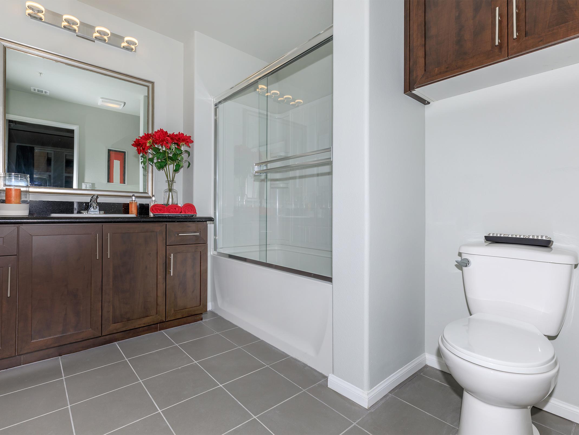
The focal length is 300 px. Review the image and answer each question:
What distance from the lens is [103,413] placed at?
130 centimetres

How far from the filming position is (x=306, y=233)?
81.7 inches

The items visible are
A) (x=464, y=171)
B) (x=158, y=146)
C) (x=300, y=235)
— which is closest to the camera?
(x=464, y=171)

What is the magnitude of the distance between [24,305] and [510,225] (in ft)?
8.72

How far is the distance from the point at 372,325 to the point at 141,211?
214 centimetres

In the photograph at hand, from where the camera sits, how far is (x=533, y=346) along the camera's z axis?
1.09m

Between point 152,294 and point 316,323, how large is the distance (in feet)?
4.05

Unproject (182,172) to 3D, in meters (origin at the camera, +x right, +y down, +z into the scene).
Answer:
(-1.06, -0.44, 2.87)

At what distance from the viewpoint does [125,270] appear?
201 centimetres

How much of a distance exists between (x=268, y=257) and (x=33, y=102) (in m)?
2.04

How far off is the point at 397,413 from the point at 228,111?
2501mm

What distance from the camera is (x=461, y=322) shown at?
1.34m

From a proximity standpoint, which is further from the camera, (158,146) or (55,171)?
(158,146)

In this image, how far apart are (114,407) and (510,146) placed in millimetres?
2293

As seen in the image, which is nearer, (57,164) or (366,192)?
(366,192)

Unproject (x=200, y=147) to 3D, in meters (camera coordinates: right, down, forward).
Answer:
(-0.83, -0.65, 2.73)

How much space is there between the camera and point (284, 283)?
1945 millimetres

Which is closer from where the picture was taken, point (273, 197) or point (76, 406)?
point (76, 406)

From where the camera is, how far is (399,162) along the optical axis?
63.9 inches

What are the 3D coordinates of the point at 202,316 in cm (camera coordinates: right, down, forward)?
(-76, 85, 254)

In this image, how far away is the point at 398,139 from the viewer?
5.30 feet

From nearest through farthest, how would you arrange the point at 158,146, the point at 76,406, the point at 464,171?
the point at 76,406 < the point at 464,171 < the point at 158,146

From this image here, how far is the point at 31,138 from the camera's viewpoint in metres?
2.07
